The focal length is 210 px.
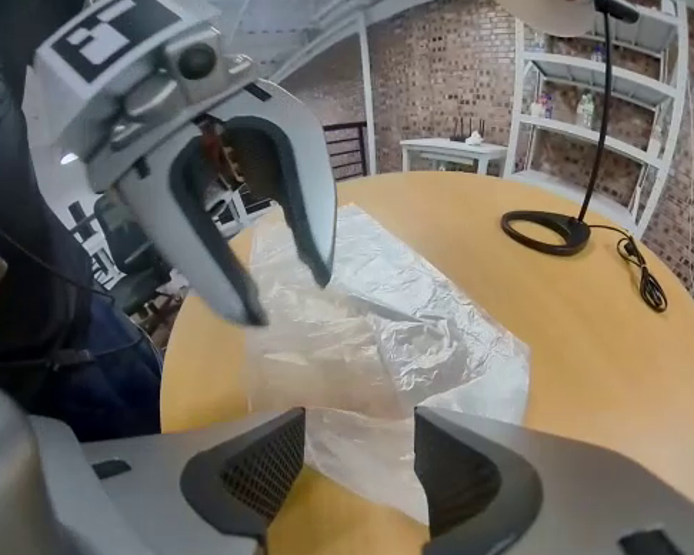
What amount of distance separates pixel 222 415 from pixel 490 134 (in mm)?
2630

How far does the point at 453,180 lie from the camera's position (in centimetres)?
58.3

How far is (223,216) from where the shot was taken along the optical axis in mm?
2449

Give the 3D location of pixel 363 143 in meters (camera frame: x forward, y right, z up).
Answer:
(2.980, 0.221, 2.012)

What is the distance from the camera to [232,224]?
246.4 cm

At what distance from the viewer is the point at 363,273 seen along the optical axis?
0.883 feet

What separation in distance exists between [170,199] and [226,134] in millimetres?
51

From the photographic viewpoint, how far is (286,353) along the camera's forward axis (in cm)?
18.8

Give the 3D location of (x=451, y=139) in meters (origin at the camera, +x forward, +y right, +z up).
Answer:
(1.653, 0.914, 1.266)

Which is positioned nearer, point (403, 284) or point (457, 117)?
point (403, 284)

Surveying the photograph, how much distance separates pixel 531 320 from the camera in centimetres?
17.2

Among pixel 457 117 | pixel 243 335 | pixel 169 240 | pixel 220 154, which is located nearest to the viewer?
pixel 169 240

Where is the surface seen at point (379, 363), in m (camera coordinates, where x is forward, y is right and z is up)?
(0.167, 0.026, -0.070)

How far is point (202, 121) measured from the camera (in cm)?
10.6

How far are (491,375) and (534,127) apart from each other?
7.428 feet

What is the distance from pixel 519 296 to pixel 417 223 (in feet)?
0.708

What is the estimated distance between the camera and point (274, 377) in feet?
0.553

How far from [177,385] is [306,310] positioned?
0.509 feet

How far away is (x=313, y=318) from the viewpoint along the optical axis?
0.219 meters

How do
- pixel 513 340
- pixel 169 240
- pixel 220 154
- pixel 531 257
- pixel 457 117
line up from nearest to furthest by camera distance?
pixel 169 240 → pixel 220 154 → pixel 513 340 → pixel 531 257 → pixel 457 117

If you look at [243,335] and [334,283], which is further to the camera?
[334,283]

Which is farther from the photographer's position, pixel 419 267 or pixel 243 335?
pixel 419 267

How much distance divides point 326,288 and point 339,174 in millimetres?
3362
